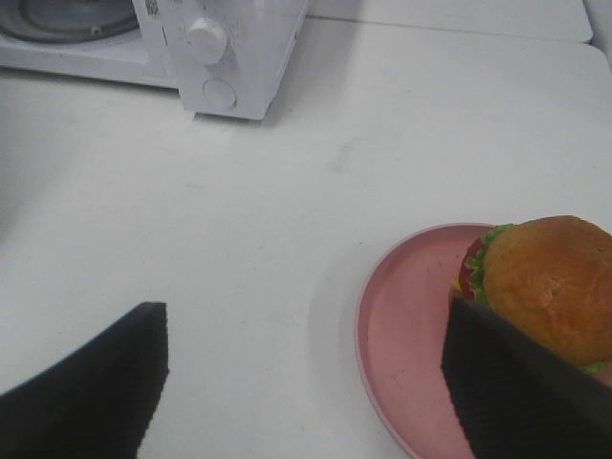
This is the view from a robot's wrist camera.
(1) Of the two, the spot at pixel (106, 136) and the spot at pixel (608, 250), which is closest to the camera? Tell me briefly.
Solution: Going with the spot at pixel (608, 250).
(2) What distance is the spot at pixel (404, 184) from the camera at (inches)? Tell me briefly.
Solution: 19.0 inches, roughly.
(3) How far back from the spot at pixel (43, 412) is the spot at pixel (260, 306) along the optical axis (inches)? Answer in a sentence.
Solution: The spot at pixel (260, 306) is farther by 12.9 inches.
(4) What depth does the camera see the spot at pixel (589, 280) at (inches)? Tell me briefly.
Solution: Depth: 10.7 inches.
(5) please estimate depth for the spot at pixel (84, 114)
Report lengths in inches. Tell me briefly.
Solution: Roughly 21.8 inches.
